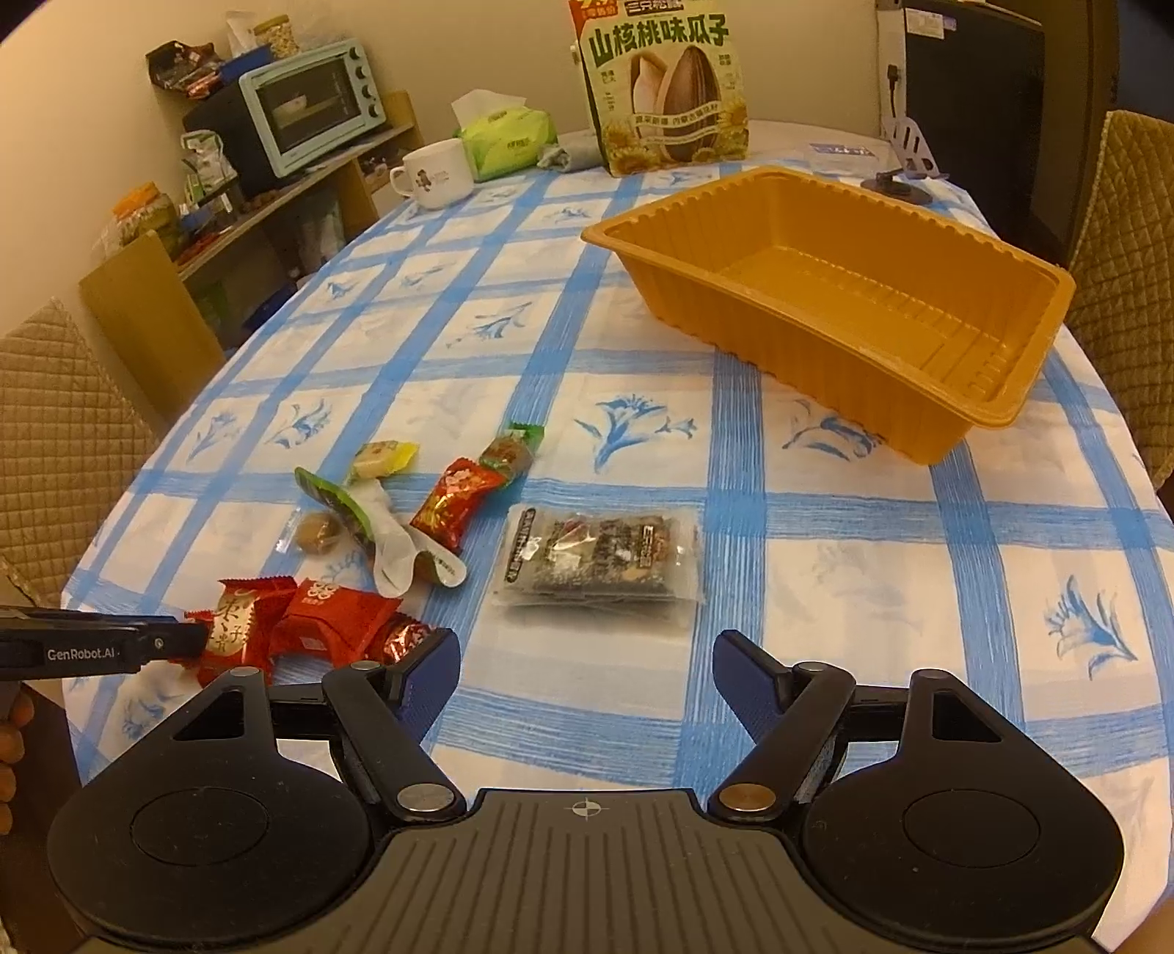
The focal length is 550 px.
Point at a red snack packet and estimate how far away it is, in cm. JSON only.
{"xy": [467, 481], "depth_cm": 26.2}
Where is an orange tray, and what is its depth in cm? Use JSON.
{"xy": [907, 319], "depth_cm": 31.8}
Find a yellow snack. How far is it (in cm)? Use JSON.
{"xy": [381, 459], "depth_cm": 29.7}
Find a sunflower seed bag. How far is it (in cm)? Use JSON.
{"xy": [662, 71], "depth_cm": 48.5}
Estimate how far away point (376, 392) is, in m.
0.36
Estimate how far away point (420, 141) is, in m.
1.26
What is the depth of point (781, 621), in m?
0.21
